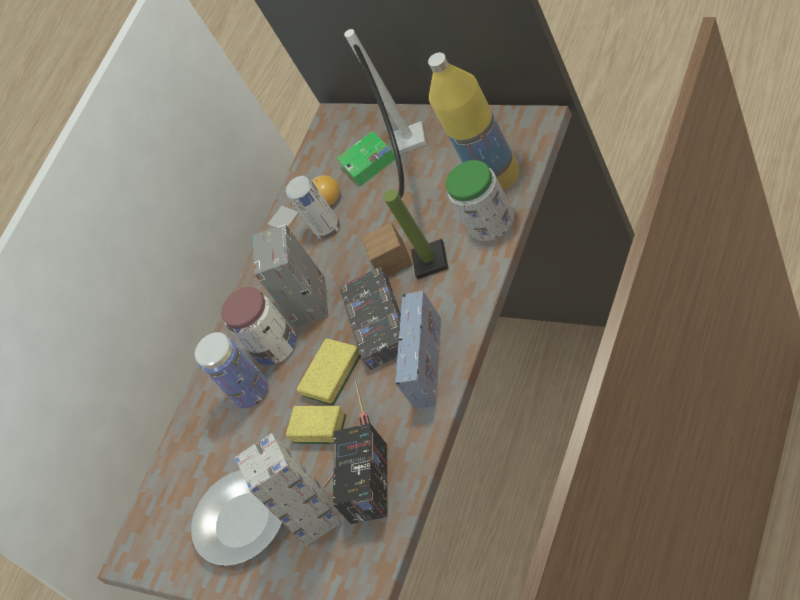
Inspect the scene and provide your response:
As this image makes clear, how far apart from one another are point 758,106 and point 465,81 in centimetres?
137.3

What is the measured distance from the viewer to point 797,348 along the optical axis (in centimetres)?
287.2

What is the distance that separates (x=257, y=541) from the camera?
220.2 cm

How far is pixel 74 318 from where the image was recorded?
2.440 metres

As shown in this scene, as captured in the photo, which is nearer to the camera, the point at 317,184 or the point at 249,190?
the point at 317,184

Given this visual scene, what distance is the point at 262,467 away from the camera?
2.037m

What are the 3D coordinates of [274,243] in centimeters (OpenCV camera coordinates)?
(-21.9, -9.9, 234.5)

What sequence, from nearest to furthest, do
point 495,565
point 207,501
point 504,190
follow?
point 207,501, point 504,190, point 495,565

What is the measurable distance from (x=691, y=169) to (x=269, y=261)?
728mm

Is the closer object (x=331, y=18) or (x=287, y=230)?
(x=287, y=230)

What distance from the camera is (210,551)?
7.283 feet

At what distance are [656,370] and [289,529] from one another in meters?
0.627

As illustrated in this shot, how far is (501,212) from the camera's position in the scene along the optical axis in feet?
7.690

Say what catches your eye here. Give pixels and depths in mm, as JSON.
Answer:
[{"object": "box", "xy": [287, 489], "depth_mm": 2056}]

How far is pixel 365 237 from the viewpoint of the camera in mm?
2422

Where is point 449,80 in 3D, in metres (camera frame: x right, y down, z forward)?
(0.083, -0.368, 2.251)

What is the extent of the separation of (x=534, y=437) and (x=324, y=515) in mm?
1040

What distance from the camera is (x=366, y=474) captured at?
83.25 inches
